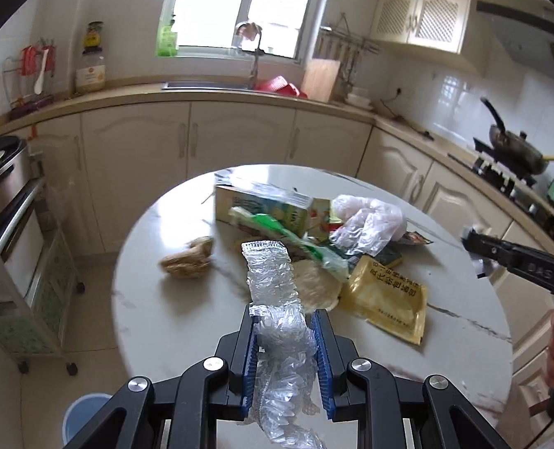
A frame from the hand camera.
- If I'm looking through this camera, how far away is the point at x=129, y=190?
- Depth: 96.8 cm.
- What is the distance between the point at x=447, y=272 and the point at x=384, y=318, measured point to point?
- Somewhere around 18.7 cm.
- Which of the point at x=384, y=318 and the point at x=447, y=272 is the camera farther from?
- The point at x=447, y=272 is the farther one.
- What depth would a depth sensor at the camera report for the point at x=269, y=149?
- I'd estimate 111.0 cm.
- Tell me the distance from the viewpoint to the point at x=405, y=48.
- 137.2 cm, roughly.
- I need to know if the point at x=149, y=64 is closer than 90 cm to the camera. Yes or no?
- No
